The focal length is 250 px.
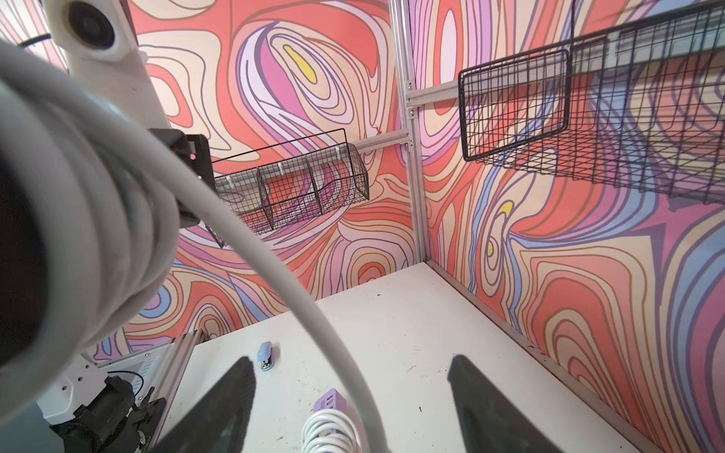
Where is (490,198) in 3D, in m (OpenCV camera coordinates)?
(0.297, -0.054, 0.536)

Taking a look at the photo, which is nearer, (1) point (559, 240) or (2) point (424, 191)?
(1) point (559, 240)

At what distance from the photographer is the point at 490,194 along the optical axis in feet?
1.753

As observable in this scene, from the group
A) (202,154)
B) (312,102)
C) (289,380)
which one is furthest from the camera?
(312,102)

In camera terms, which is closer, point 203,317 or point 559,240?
point 559,240

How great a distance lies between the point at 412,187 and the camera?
0.773 meters

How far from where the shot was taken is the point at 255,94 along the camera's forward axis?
61.1cm

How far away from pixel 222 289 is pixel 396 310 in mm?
492

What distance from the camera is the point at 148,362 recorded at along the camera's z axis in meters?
0.657

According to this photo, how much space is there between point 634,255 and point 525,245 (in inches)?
6.01

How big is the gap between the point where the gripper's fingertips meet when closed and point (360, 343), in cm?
51.8

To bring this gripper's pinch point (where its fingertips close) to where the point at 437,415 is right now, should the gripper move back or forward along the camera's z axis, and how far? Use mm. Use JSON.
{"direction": "forward", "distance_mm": 316}

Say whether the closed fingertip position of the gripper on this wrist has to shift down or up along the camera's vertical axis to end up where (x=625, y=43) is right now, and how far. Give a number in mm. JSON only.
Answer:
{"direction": "up", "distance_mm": 218}

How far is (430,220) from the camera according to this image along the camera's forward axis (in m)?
0.781

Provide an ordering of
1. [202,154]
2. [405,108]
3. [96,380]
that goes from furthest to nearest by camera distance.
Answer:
[405,108]
[96,380]
[202,154]

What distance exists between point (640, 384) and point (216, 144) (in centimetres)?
87.1

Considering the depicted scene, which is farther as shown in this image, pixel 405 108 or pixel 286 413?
pixel 405 108

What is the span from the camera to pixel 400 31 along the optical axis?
63.6cm

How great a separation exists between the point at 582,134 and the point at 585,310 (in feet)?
0.830

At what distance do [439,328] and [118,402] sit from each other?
0.603 metres

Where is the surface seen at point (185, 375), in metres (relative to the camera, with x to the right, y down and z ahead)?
(-0.388, 0.328, 0.597)

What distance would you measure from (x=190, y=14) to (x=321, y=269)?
64.8 cm

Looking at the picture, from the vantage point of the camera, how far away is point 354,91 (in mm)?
667

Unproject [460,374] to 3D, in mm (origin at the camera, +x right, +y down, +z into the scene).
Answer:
(38, 48, 89)

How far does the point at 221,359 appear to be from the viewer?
2.030 ft

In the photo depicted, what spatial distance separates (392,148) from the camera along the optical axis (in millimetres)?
738

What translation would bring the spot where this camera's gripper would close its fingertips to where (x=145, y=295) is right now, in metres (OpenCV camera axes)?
(-0.084, -0.024, 0.008)
